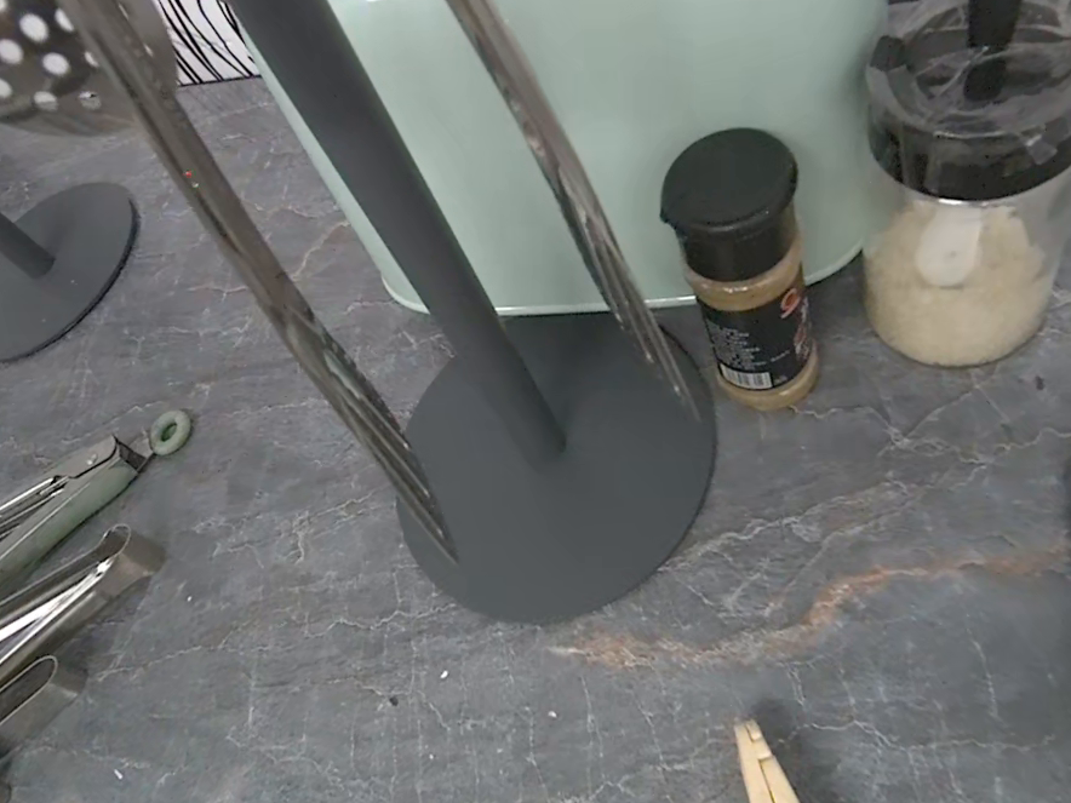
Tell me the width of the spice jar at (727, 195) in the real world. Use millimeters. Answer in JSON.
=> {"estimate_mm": 36}
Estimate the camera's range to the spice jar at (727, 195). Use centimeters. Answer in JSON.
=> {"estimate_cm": 24.4}
